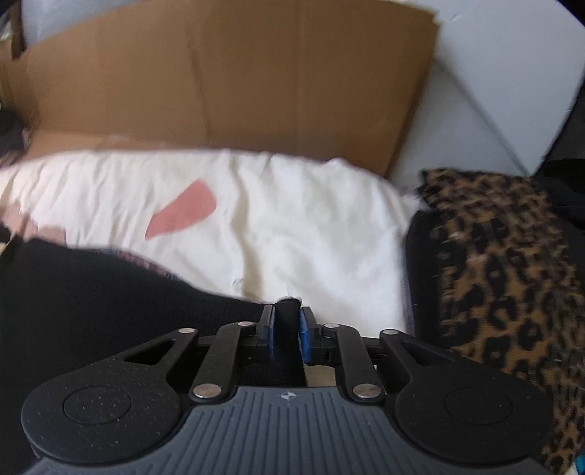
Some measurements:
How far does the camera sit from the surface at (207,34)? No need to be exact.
20 centimetres.

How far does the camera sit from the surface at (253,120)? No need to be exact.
28 centimetres.

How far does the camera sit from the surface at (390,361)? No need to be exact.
7 centimetres.

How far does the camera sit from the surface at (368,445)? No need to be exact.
4 centimetres.

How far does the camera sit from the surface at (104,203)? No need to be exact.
24 centimetres.

